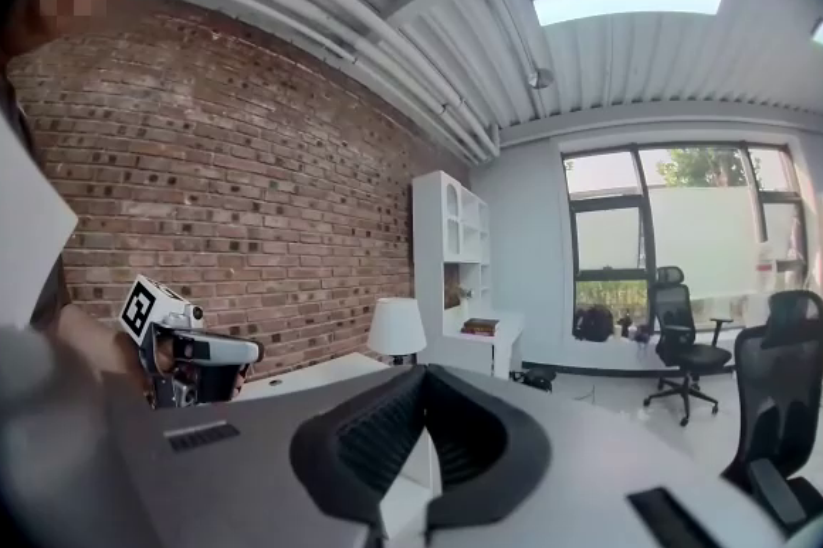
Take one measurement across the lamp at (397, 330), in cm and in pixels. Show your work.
True size ≈ 18.2 cm
Edge pixels: (371, 330), (423, 330)
Apparent size = 423 - 371 = 52 px
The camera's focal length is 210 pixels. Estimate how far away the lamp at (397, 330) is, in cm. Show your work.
Distance from the camera = focal length * true size / apparent size = 210 * 18.2 / 52 = 73.5 cm
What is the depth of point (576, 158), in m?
2.19
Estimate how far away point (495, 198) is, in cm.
251.5
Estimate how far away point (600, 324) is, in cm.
190.2
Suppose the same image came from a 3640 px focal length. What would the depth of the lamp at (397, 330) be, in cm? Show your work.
Distance from the camera = focal length * true size / apparent size = 3640 * 18.2 / 52 = 1274.0 cm
